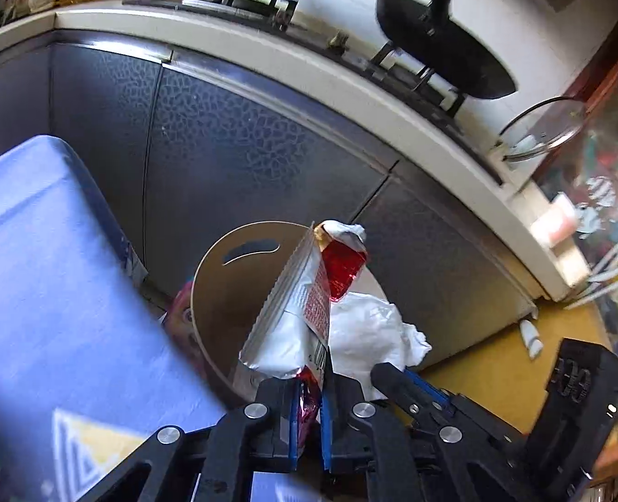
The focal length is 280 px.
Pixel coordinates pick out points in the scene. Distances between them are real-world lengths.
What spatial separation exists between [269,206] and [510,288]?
42.6cm

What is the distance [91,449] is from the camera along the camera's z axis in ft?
0.291

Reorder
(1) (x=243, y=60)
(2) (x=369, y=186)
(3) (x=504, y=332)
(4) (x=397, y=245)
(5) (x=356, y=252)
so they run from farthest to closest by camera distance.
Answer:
1. (3) (x=504, y=332)
2. (4) (x=397, y=245)
3. (2) (x=369, y=186)
4. (1) (x=243, y=60)
5. (5) (x=356, y=252)

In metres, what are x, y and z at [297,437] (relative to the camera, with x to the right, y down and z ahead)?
(-0.003, 0.053, 0.068)

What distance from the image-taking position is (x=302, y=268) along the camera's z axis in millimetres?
103

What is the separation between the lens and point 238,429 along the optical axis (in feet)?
0.210

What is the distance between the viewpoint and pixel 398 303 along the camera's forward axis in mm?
485

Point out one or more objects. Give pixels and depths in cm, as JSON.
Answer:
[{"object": "snack wrapper", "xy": [298, 303], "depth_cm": 9.0}]

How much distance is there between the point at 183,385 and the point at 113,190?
565 millimetres

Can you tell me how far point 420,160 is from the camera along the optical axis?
309 millimetres

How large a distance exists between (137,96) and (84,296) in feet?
1.296

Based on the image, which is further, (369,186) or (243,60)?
(369,186)

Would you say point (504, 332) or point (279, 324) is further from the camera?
point (504, 332)

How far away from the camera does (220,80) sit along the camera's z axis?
12.72 inches

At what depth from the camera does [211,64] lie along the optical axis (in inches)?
12.18

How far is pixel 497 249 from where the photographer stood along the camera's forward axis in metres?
0.355

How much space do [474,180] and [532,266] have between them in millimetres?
178

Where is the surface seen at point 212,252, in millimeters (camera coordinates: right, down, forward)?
(-91, 0, 256)
